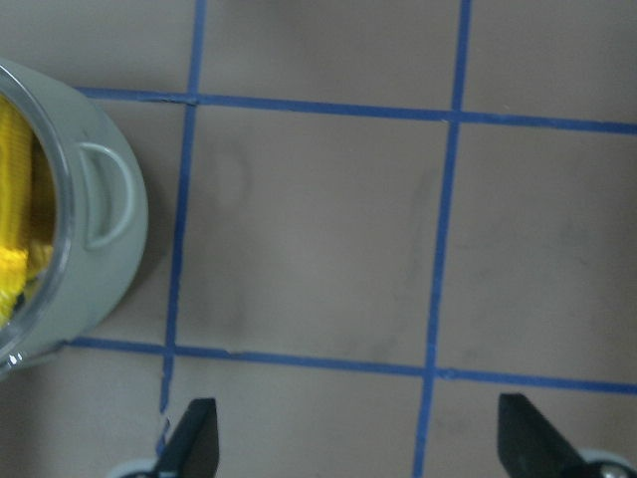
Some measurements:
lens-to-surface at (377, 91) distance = 41.8 cm
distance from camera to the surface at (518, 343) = 42.2 cm
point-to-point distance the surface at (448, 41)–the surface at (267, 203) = 21.9 cm
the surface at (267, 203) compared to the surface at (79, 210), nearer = the surface at (79, 210)
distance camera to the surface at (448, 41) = 41.3 cm
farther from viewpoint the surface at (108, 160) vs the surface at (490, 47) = the surface at (490, 47)
